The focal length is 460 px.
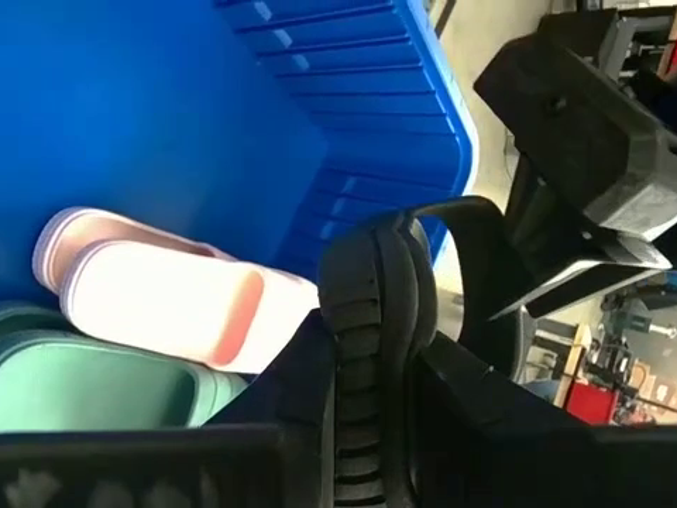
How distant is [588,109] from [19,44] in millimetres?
369

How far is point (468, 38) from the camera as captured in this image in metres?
2.60

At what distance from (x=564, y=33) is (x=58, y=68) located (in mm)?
3597

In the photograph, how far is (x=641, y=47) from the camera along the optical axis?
3.27 m

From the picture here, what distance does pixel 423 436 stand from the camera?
8.3cm

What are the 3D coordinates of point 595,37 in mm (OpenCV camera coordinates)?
(1689, -1422, 3014)

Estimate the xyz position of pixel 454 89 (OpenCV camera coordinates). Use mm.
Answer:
(109, -154, 432)

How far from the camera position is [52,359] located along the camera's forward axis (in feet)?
0.93

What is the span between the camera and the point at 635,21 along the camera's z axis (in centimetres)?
316.2

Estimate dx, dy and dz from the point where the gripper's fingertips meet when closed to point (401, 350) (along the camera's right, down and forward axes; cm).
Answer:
(0.3, 0.1, -2.0)

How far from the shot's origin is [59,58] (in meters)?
0.34

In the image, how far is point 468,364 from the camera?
7.8cm

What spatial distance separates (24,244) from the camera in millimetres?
342

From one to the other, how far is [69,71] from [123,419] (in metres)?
0.27

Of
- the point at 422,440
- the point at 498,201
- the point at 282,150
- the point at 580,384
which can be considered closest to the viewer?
the point at 422,440

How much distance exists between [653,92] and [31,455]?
8.24 inches

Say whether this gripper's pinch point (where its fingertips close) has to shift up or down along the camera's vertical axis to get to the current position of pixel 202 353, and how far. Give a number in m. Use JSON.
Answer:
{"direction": "down", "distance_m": 0.061}

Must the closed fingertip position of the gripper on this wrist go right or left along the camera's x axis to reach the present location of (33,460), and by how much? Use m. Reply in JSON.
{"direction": "left", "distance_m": 0.032}

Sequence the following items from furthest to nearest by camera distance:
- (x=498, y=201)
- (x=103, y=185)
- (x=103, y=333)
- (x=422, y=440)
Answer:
(x=498, y=201), (x=103, y=185), (x=103, y=333), (x=422, y=440)

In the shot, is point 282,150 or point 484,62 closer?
point 282,150

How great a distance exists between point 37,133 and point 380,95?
0.989ft

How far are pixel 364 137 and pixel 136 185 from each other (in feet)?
0.87

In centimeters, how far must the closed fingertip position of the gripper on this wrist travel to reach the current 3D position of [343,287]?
1.9

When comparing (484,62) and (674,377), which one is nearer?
(484,62)

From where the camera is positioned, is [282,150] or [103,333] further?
[282,150]

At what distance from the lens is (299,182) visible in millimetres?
572

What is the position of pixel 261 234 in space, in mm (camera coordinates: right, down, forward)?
(-90, -23, 540)
